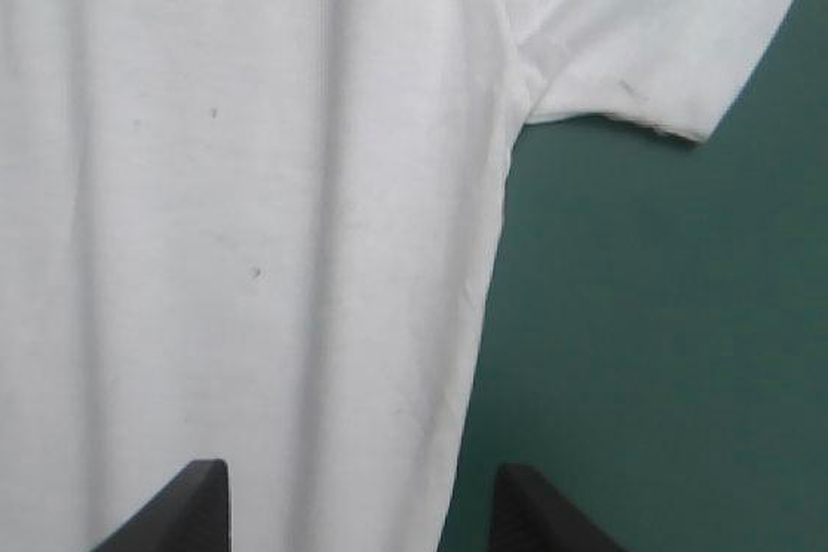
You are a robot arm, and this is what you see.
- which way to nudge the arm for the sleeve near x=635, y=76, left or right
= right
- Measure the sideways offset of the T-shirt near x=147, y=221 from the jaws. (Unit: cm)
= left by 6.8
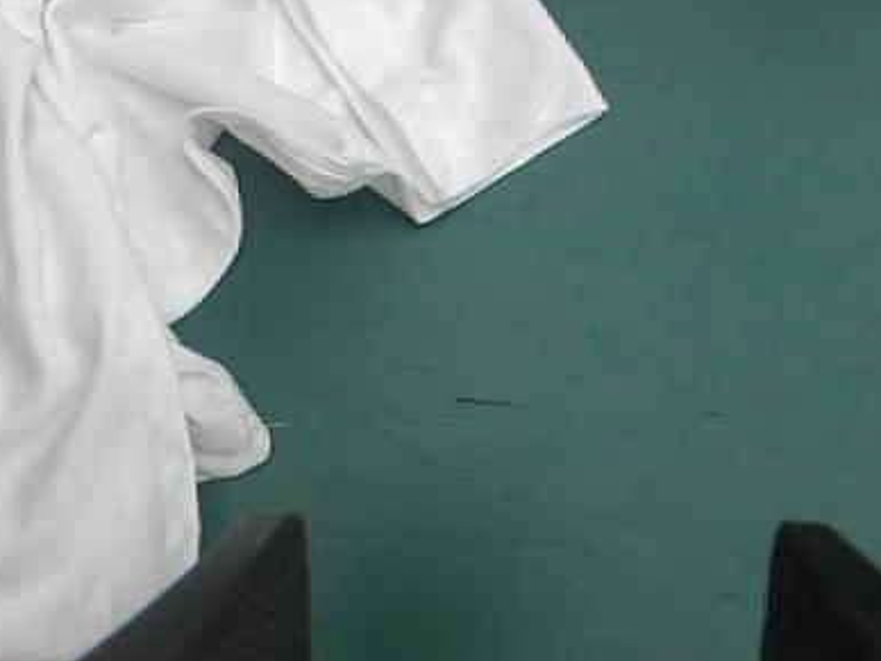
- which way to nudge the arm for the T-shirt near x=30, y=153, left or right
= left
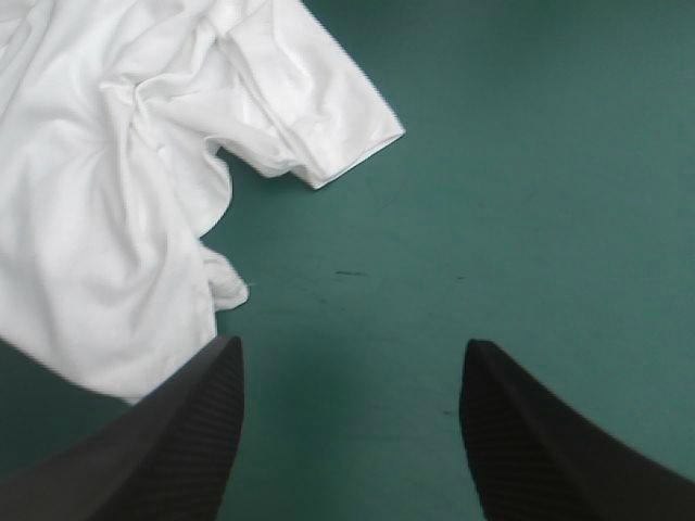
- which way to nudge the arm for the T-shirt near x=121, y=195, left or right
= left
